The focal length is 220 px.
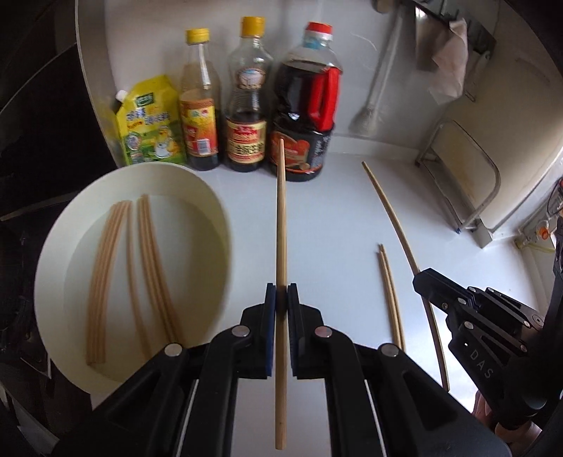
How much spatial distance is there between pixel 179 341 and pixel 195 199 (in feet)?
0.586

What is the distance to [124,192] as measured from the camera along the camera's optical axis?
0.849ft

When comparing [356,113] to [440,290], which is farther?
[356,113]

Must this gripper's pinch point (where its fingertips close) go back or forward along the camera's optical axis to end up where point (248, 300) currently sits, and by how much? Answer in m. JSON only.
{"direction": "forward", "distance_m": 0.115}

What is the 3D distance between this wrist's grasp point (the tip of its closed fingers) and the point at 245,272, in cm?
14.2

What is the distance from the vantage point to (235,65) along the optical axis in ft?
0.689

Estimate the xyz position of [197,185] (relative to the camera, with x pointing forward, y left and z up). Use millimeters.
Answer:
(246, 103, 62)

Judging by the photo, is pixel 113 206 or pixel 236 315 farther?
pixel 113 206

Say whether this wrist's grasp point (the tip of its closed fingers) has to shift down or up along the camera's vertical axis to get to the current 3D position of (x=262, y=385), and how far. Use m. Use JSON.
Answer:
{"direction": "down", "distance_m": 0.127}

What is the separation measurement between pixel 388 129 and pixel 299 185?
0.250 meters

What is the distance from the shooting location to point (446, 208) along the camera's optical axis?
1.259 feet

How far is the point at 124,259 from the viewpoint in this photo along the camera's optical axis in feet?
0.736

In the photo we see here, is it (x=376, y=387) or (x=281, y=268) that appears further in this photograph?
(x=281, y=268)

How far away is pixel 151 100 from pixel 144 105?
16 millimetres

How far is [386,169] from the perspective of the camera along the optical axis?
0.420 metres

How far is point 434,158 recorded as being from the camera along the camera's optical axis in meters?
0.445

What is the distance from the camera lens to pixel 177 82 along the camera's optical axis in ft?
0.851

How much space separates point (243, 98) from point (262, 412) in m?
0.391

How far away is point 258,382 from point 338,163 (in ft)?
1.304

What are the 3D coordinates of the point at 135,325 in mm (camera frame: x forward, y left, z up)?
(186, 163, -100)

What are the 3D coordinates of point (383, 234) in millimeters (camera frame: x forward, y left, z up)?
(322, -166, 2)

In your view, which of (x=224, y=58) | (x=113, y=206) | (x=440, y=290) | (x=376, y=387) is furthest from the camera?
(x=113, y=206)

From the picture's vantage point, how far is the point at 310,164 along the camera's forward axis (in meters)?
0.330

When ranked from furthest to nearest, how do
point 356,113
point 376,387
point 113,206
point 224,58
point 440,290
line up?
point 356,113 → point 113,206 → point 224,58 → point 440,290 → point 376,387

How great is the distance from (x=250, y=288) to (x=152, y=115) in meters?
0.334

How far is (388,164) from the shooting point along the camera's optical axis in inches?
17.03

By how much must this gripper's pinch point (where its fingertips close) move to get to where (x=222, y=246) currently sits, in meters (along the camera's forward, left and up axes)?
(0.122, 0.070, 0.021)
